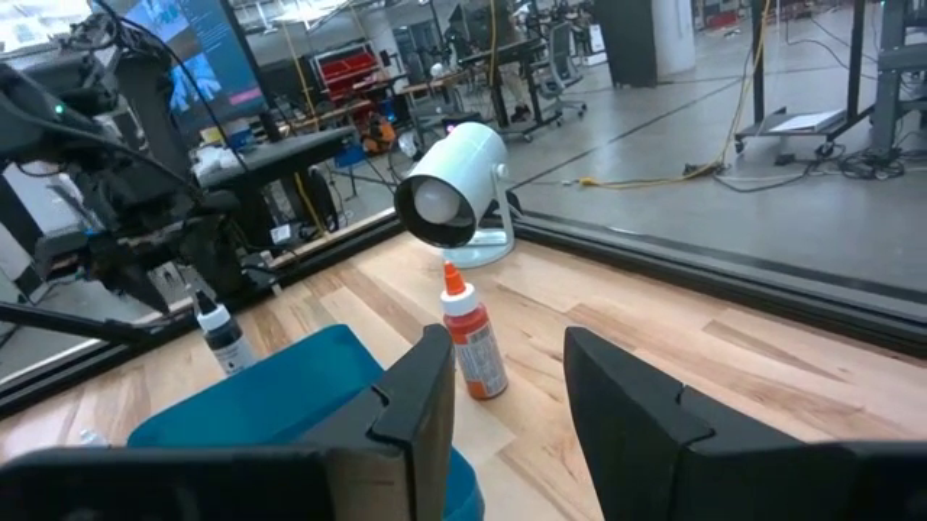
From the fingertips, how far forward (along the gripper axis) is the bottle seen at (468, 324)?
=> Around 22.5 cm.
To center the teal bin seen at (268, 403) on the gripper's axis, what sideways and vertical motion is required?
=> Left 18.9 cm, then down 21.2 cm.
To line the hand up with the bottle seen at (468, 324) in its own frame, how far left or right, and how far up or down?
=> Left 0.8 cm, then down 11.5 cm.
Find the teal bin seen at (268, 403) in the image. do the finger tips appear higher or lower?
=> Higher.
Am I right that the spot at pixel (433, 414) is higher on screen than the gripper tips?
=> No.
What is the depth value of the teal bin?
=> Around 42.4 cm.
